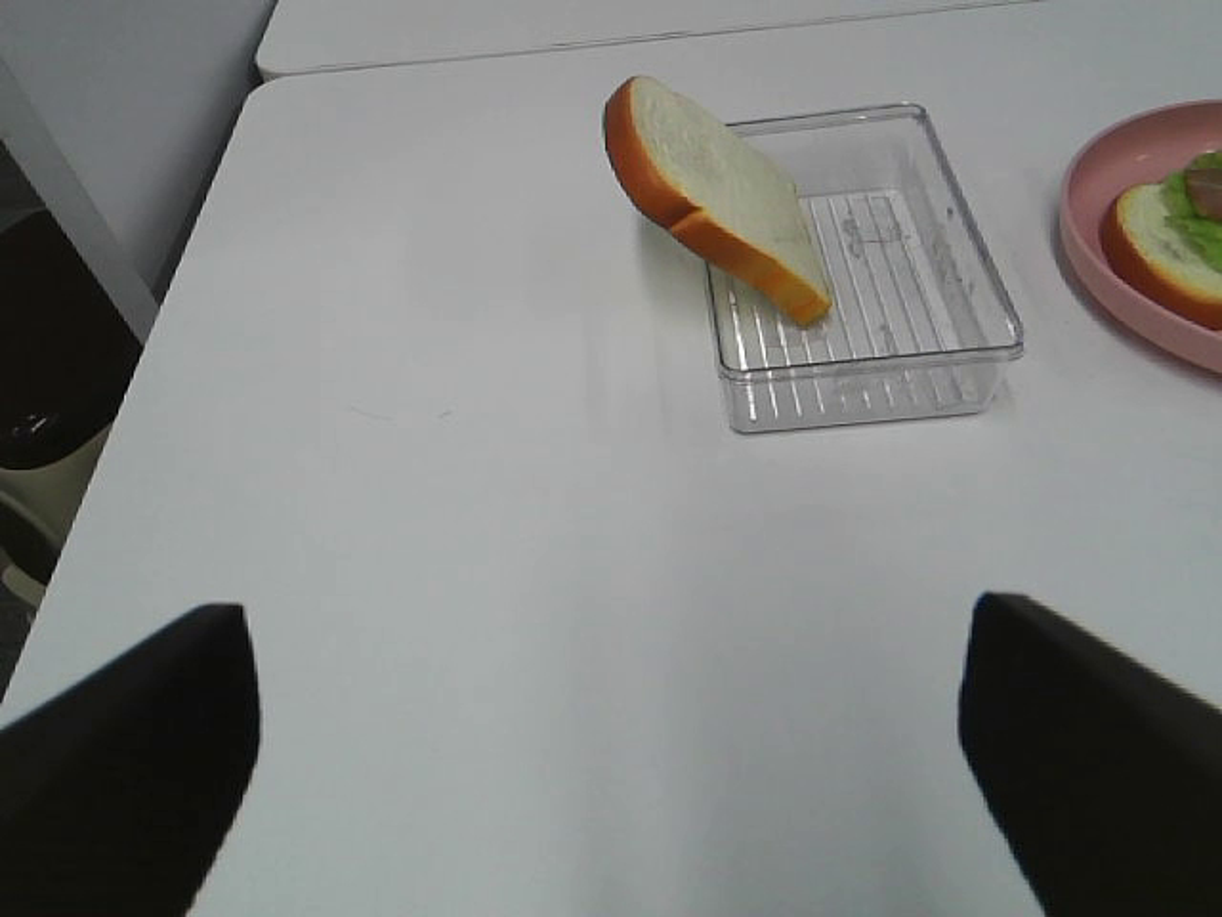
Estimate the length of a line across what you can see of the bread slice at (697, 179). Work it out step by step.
Real span ≈ 13.9 cm
Opposite edges: (605, 110), (825, 275)
Apparent span = √((825 - 605)² + (275 - 110)²) = 275 px
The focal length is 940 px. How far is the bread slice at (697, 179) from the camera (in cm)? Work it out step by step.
Distance from the camera = focal length × real span / apparent span = 940 × 13.9 / 275 = 47.5 cm
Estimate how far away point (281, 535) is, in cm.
43.3
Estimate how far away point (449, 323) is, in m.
0.513
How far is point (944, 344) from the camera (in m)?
0.473
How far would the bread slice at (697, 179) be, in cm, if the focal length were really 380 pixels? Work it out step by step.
Distance from the camera = focal length × real span / apparent span = 380 × 13.9 / 275 = 19.2 cm
